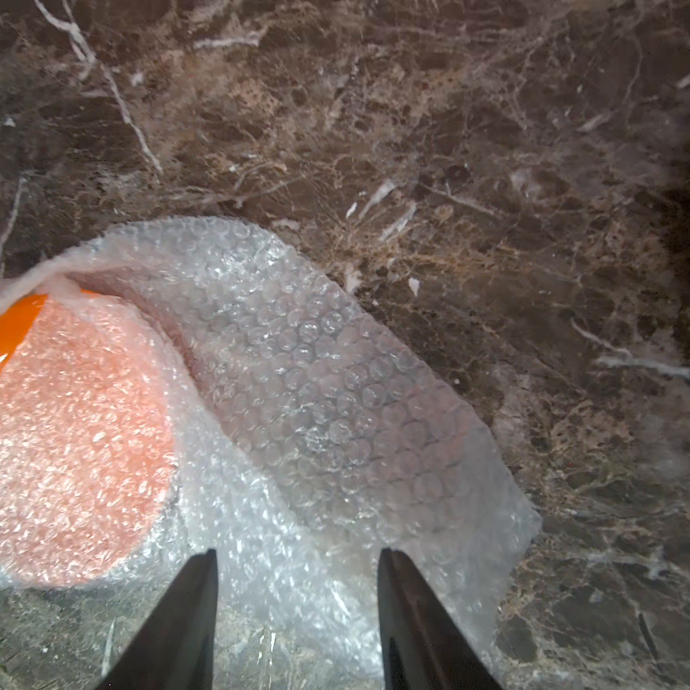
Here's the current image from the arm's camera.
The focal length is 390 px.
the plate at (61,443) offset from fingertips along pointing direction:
3.8 inches
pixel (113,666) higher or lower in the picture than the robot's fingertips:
lower
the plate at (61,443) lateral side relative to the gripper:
left
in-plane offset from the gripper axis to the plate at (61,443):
left: 4.7 inches, down: 1.6 inches
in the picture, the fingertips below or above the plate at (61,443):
below
